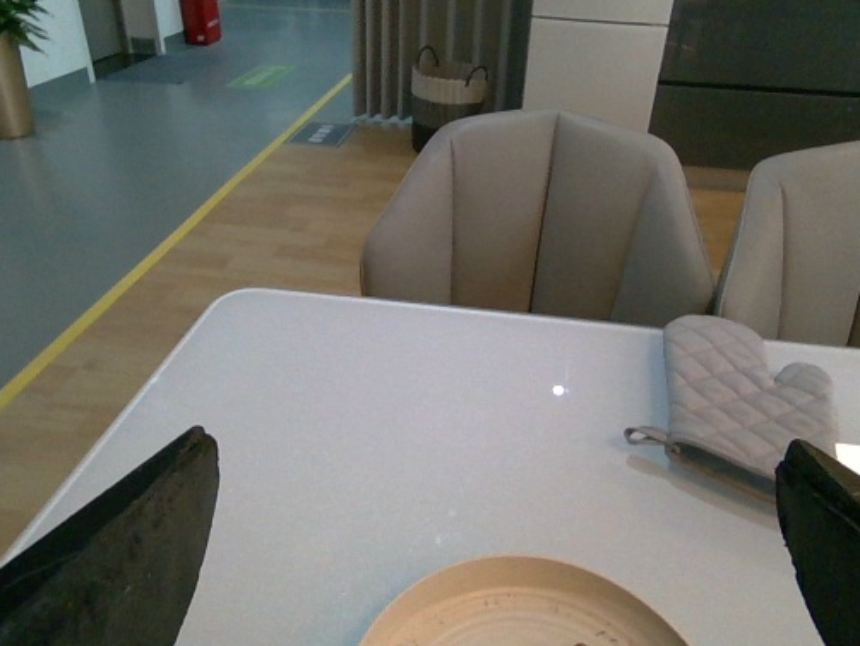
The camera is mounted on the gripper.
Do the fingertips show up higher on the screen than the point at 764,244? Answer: No.
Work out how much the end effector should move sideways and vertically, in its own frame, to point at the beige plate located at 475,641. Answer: It's 0.021 metres to the right and 0.345 metres down in the gripper's frame.
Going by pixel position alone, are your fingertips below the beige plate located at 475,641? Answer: No.
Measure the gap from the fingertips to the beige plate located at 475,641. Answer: 0.401 metres, roughly.
